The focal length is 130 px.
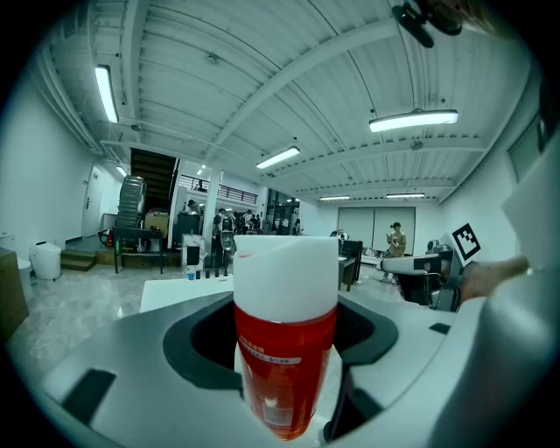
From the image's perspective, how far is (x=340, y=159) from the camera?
2.493 metres

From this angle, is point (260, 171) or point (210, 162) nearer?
point (210, 162)

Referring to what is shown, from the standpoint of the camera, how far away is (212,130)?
2116mm

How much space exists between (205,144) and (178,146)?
703mm

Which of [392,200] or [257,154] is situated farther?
[392,200]

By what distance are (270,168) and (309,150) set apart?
1.460m

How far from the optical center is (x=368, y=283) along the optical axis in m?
2.916

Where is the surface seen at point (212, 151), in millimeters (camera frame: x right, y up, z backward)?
(-1608, 1691, -2599)

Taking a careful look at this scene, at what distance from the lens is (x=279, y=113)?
169.8 cm

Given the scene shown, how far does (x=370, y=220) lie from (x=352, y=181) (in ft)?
7.278

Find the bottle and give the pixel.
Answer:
(286, 350)

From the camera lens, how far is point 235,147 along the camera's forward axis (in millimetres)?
2747

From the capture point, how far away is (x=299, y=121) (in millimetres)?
1825

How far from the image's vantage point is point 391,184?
3.239 meters

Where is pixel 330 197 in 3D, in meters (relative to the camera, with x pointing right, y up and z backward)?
(1.851, 1.095, -4.911)

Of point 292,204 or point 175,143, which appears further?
point 292,204

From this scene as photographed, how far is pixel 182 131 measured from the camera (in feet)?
6.447

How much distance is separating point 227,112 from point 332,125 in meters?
1.731
